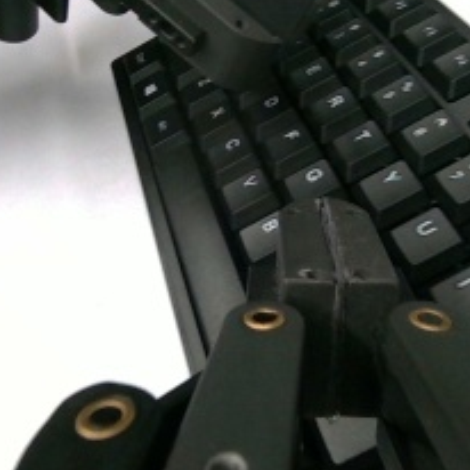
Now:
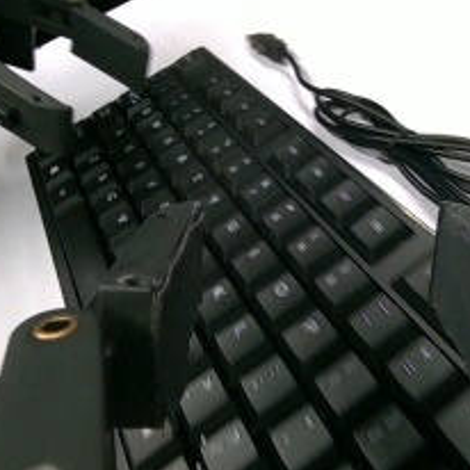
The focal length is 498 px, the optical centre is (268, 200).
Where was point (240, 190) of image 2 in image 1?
[432, 168]
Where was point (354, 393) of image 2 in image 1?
out of view
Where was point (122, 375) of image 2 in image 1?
on the gripper
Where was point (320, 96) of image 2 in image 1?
out of view
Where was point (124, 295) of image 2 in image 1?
on the gripper
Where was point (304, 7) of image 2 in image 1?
out of view
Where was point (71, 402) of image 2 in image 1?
on the gripper
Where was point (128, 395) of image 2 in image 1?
on the gripper
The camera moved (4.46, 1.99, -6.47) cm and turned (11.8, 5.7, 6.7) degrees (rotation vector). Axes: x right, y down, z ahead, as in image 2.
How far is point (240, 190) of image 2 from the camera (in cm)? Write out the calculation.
Match in image 1: (432, 168)
Lens distortion: small
Corrected for the turn = (432, 168) rotated by (-11.8, -5.7, -6.7) degrees = (380, 255)
Parallax in x = 380 - 240 = 140 px
Pixels from centre = 380 - 268 = 112 px
Depth = (focal length × move right - pixels from centre × move ahead) / parallax = (498 × 4.46 - 112 × (-6.47)) / 140 = (2221.08 - (-724.64)) / 140 = 2945.72 / 140 = 21.0 cm
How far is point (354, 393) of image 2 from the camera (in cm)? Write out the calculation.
Match in image 1: out of view, so can't triangulate
Depth by eye ≈ 13.9 cm
